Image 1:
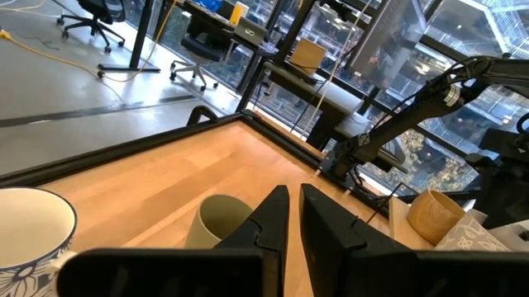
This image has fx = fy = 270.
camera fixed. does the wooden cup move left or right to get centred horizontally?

Left

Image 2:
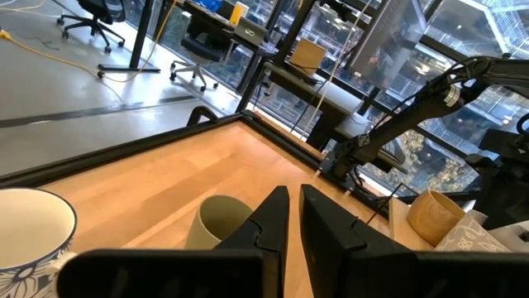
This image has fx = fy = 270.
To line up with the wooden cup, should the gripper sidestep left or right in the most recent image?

Right

